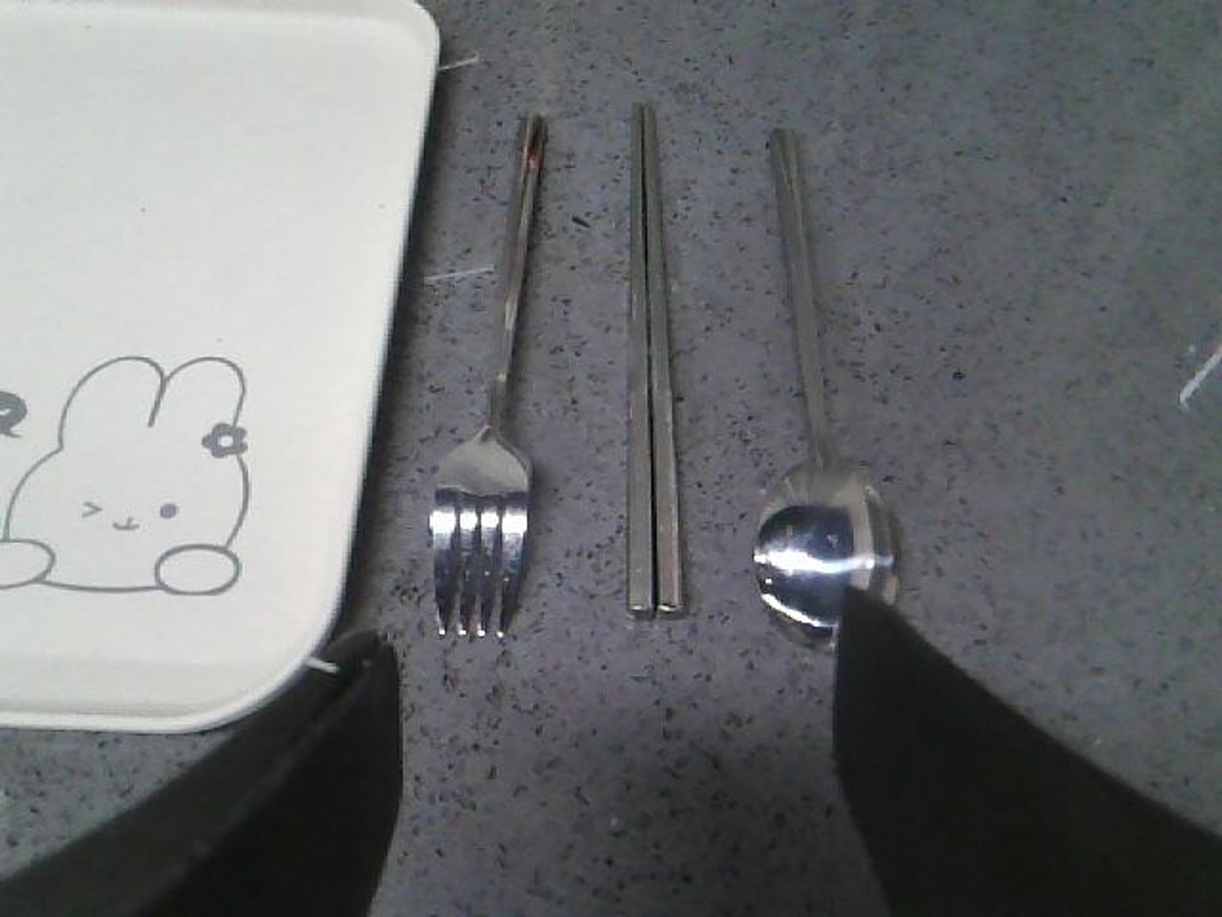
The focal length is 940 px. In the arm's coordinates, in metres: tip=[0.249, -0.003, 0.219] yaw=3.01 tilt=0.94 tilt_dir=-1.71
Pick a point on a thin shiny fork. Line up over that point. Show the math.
Thin shiny fork: pixel (478, 524)
Where the gripper would land: (628, 854)
Offset right in the picture ≈ -0.036 m
Offset up in the picture ≈ 0.077 m
Picture right, in the arm's axes = (cos(yaw), sin(yaw)) = (cos(3.01), sin(3.01)) = (-0.991, 0.131)
Picture up, in the arm's axes = (-sin(yaw), cos(yaw)) = (-0.131, -0.991)
Move = offset right × picture right + offset up × picture up = -0.036 × (-0.991, 0.131) + 0.077 × (-0.131, -0.991) = (0.026, -0.081) m
New position = tip + move = (0.249, -0.003) + (0.026, -0.081) = (0.275, -0.084) m
Length of the move = √(0.026² + (-0.081)²) = 0.085 m
Lined up before the move (within 0.02 m)? 0.085 ≥ 0.02, so no
